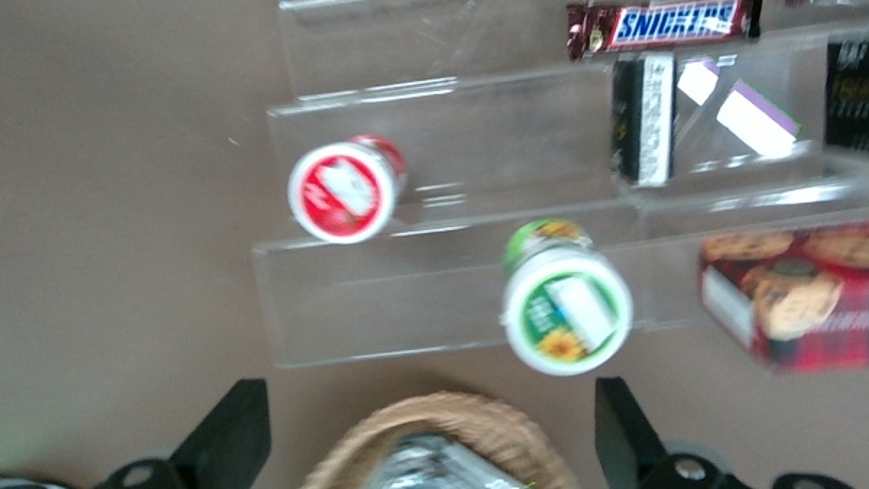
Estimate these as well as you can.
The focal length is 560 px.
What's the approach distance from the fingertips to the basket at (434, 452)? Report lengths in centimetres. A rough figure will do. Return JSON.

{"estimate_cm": 26}

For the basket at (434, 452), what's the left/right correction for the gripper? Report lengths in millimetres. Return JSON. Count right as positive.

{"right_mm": -19}

